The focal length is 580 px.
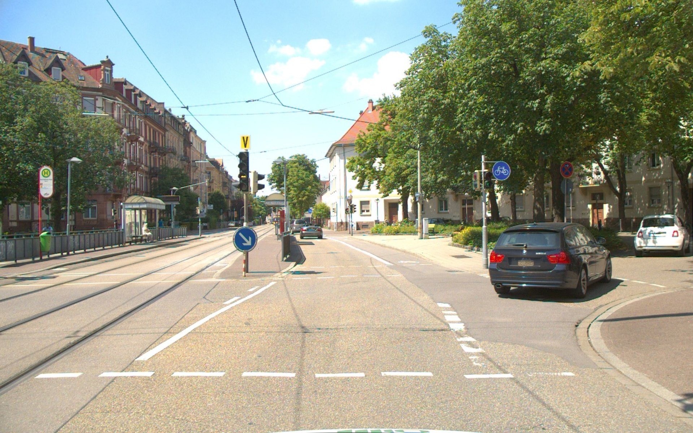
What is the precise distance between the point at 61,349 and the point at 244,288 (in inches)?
261

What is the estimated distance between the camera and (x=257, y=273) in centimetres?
1645

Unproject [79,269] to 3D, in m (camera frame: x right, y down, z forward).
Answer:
(-9.44, 1.86, 20.17)

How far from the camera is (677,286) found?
12.8 metres

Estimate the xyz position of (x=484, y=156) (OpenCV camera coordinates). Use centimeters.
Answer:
(536, -219, 2360)

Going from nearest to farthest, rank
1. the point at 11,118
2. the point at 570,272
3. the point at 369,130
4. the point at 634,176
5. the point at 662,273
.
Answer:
the point at 570,272
the point at 662,273
the point at 11,118
the point at 634,176
the point at 369,130

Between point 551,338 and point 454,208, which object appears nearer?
point 551,338

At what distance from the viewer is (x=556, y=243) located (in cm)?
1065

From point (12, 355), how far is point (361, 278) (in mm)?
9769

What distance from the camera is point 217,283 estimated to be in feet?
47.0

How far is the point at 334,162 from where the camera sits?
75.1 metres

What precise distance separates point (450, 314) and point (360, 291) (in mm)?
3461

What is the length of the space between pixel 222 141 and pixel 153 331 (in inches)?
355

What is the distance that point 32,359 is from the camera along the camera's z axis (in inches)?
258

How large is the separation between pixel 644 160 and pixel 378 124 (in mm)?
27131

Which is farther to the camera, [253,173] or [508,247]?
[253,173]

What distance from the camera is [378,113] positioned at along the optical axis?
75.4 metres

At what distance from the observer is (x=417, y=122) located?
82.1 ft

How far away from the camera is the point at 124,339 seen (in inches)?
299

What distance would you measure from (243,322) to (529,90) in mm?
16321

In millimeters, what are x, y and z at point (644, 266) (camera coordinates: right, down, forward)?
(8674, 1528, 17324)

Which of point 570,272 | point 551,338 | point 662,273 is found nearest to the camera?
point 551,338

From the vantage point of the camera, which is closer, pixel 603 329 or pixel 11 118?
pixel 603 329
